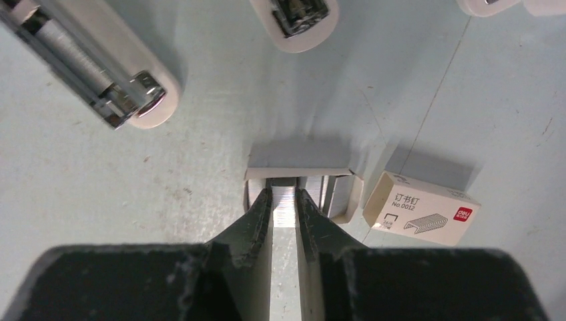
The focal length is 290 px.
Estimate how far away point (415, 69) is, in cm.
13.4
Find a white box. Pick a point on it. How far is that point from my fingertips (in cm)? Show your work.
Where the fingertips would meet: pixel (284, 195), depth ≈ 14.9 cm
White box: pixel (419, 210), depth ≈ 15.2 cm
Ahead = object depth − fingertip depth = 15.2 − 14.9 = 0.3 cm
Right of the fingertips ≈ 7.2 cm
Down from the fingertips ≈ 0.8 cm
Total distance = √(ahead² + right² + down²) = √(0.3² + 7.2² + 0.8²) = 7.3 cm
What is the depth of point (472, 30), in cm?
12.7
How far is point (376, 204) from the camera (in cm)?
15.7
